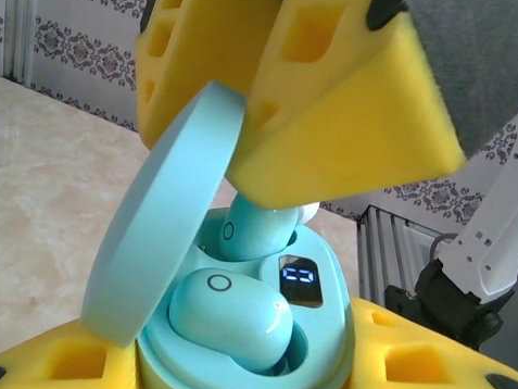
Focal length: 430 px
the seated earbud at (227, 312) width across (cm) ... 1.5
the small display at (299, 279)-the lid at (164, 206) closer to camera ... lid
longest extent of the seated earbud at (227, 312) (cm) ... 2.3
